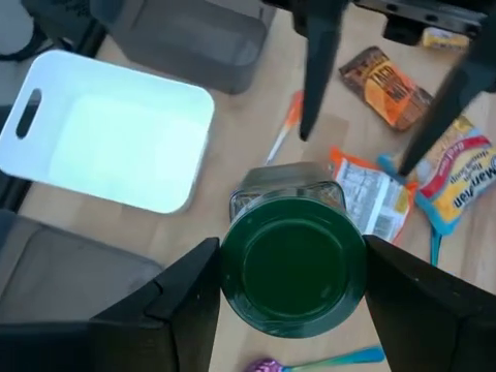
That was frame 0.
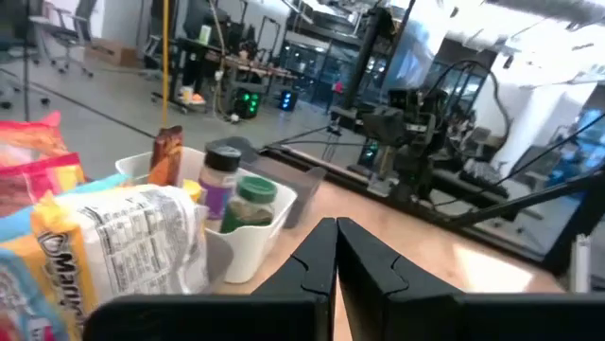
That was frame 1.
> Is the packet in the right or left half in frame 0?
Right
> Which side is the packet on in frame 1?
Left
